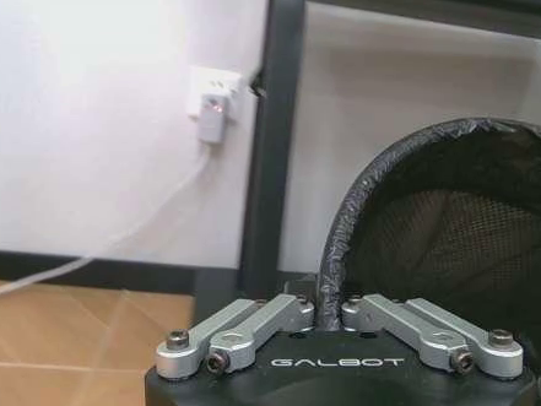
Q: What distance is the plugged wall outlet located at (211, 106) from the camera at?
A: about 81.9 cm
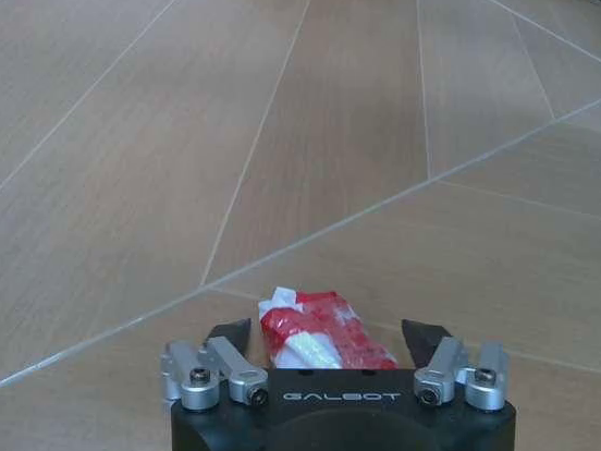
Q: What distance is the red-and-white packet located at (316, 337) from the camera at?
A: about 19.7 cm
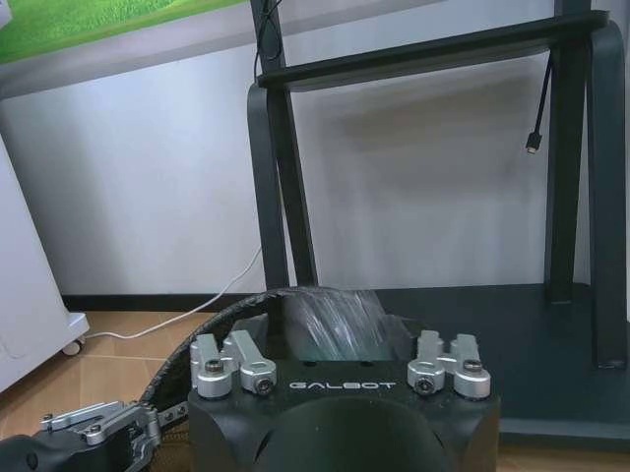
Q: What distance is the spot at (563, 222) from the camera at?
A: about 72.2 cm
